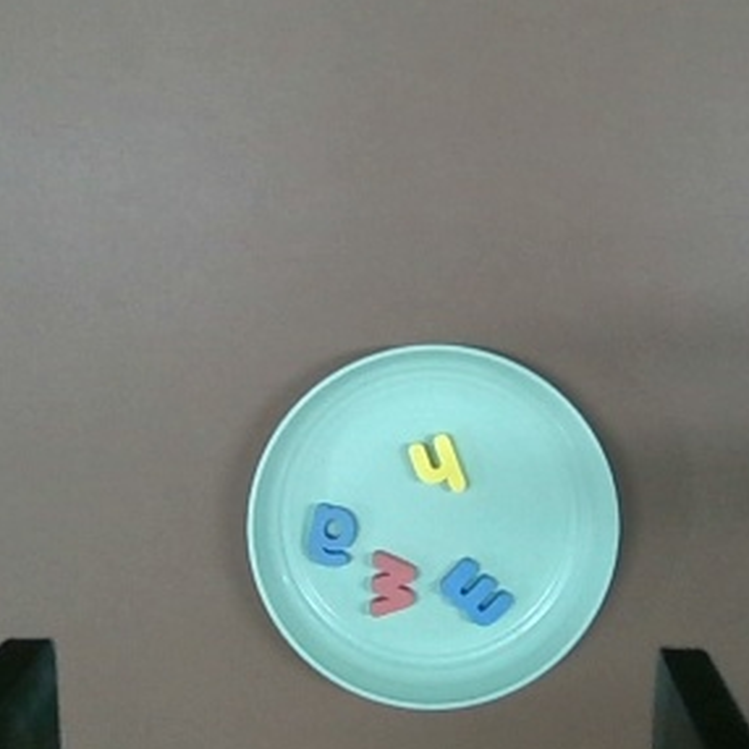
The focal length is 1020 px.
1. Would panning the wrist camera slightly right bring the green plate at x=504, y=532 nearer the image centre?
yes
2. Would it be wrong to say the part of the green plate at x=504, y=532 is in the left half of the picture?
yes
